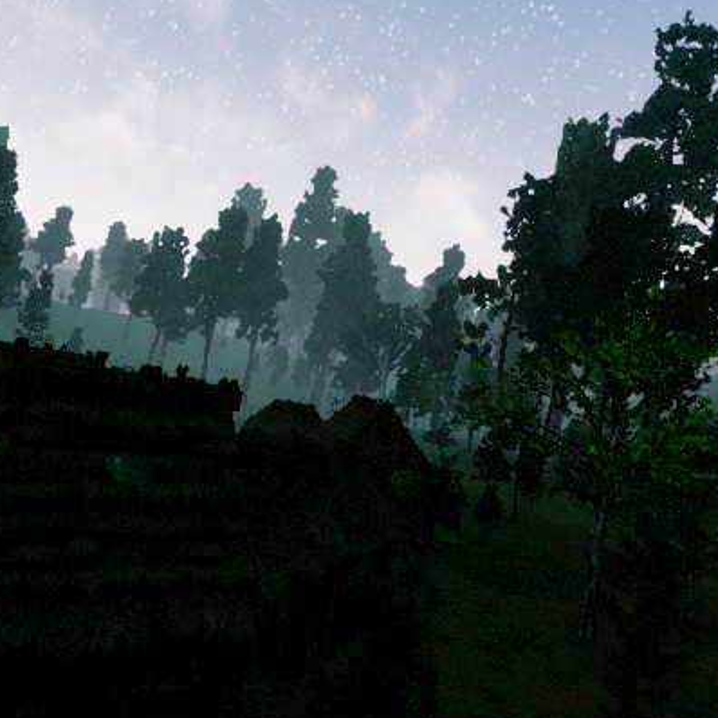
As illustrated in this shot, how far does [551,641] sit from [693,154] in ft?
234

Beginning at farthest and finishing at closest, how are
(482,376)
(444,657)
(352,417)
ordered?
(482,376) > (352,417) > (444,657)

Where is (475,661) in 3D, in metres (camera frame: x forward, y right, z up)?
(21.08, 4.27, -10.93)

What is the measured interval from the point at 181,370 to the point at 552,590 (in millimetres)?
23459

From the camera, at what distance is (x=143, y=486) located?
1294 centimetres

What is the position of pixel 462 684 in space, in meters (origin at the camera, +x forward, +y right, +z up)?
(19.01, 3.43, -10.59)

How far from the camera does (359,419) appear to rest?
150 ft

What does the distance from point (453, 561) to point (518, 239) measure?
4952 cm

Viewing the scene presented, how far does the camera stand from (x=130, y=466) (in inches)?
511

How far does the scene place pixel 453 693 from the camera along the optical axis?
18227mm

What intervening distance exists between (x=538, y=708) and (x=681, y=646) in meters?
9.97

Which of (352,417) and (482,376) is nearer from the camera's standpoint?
(352,417)

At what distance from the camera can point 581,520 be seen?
4955 centimetres

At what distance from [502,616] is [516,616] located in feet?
2.27

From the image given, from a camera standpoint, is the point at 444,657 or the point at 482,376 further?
the point at 482,376

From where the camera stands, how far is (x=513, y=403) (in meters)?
25.2

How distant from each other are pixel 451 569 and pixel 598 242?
4175 cm

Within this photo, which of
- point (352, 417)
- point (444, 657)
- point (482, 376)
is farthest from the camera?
point (482, 376)

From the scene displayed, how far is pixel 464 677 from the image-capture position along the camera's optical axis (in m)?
19.6

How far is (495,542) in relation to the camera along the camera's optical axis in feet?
120

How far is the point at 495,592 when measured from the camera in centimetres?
2761

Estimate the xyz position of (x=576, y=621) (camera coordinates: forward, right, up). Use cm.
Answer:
(2552, 971, -1165)
